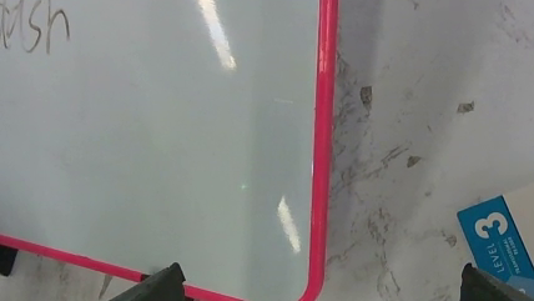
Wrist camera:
### Trimming one side off the image so that the handwriting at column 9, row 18 stays in, which side goes, the right or left?
right

### If you had to nudge the handwriting into the gripper's reach, which direction, left or right, in the camera frame would you nudge it?
right

